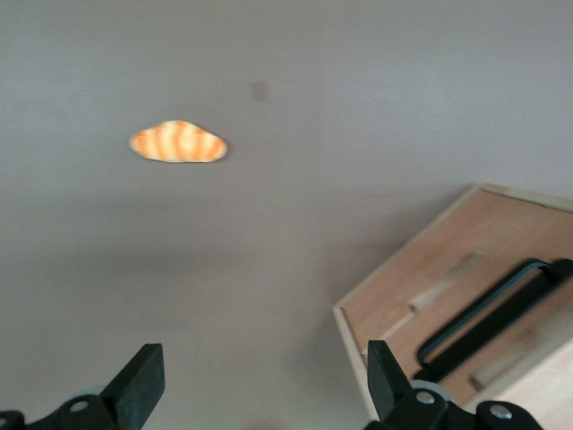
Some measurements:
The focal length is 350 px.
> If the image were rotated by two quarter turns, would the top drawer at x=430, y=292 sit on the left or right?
Left
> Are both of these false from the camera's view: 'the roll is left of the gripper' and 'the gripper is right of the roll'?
No
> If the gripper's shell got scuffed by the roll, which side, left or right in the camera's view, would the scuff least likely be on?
Right
